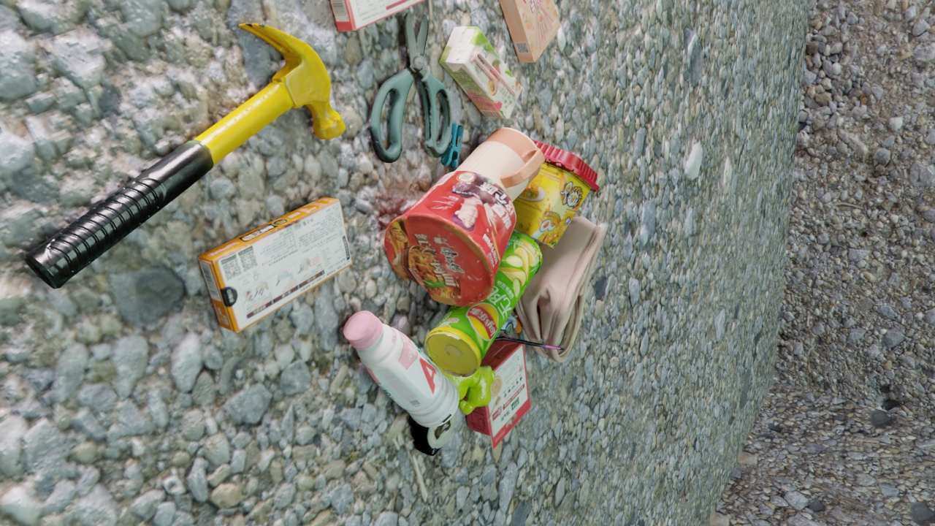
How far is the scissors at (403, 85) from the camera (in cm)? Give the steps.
Edges: (411, 17), (427, 153)
Physical size across the view: about 15.1 cm
Apparent size = sqrt((427 - 411)^2 + (153 - 17)^2) = 137 px
Focal length: about 670 px
Distance = focal length * physical size / apparent size = 670 * 15.1 / 137 = 73.8 cm
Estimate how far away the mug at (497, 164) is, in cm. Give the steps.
Edges: (456, 170), (543, 157)
Physical size across the view: about 11.1 cm
Apparent size = sqrt((543 - 456)^2 + (170 - 157)^2) = 88 px
Distance = focal length * physical size / apparent size = 670 * 11.1 / 88 = 84.5 cm
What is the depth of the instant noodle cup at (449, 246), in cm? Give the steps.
Edges: (480, 173), (436, 301)
Physical size across the view: about 15.8 cm
Apparent size = sqrt((480 - 436)^2 + (301 - 173)^2) = 135 px
Distance = focal length * physical size / apparent size = 670 * 15.8 / 135 = 78.4 cm
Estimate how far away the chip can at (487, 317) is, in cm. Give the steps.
Edges: (539, 247), (439, 367)
Physical size across the view: about 20.0 cm
Apparent size = sqrt((539 - 439)^2 + (367 - 247)^2) = 156 px
Distance = focal length * physical size / apparent size = 670 * 20.0 / 156 = 85.9 cm
